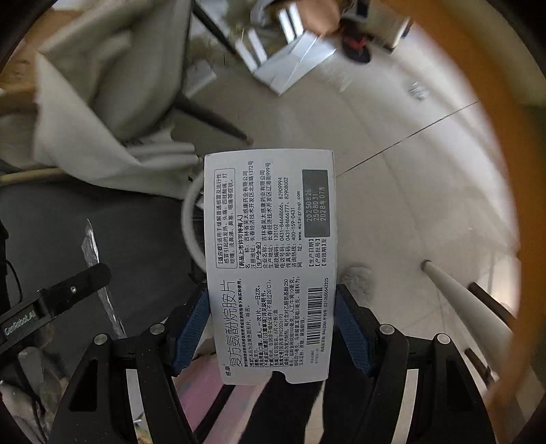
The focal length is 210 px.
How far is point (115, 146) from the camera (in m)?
0.266
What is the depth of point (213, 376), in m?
0.583
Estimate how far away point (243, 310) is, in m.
0.106
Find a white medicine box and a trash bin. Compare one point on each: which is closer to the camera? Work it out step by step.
White medicine box: at (270, 246), depth ≈ 10.6 cm
Trash bin: at (187, 219), depth ≈ 42.7 cm
Compare the depths: 10.6 < 42.7
Answer: white medicine box
